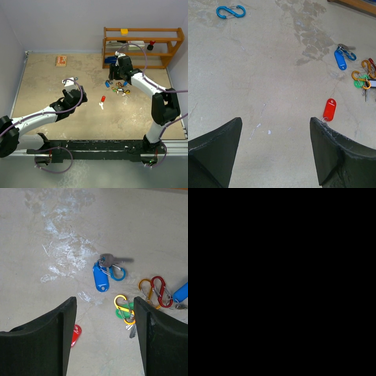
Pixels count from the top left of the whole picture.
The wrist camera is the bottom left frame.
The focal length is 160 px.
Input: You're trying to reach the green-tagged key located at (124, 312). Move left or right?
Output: Right.
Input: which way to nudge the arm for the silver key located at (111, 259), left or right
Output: Right.
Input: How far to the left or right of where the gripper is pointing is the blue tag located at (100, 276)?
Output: 0.007m left.
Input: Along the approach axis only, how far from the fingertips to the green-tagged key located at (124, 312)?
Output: 0.040m.
